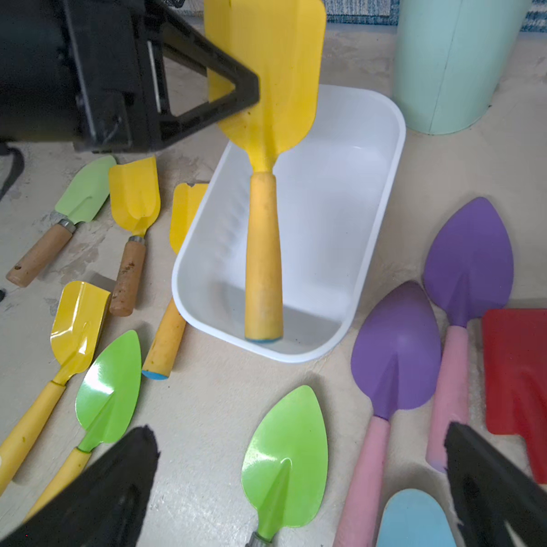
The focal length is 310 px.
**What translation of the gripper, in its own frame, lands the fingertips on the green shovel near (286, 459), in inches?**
0.4 inches left, 6.5 inches down, 4.2 inches forward

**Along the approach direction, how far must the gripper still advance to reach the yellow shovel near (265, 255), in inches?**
4.6 inches

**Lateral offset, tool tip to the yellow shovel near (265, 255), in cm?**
2.2 centimetres left

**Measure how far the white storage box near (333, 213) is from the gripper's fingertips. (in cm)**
27.2 centimetres

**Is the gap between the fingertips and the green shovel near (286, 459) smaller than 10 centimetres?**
no

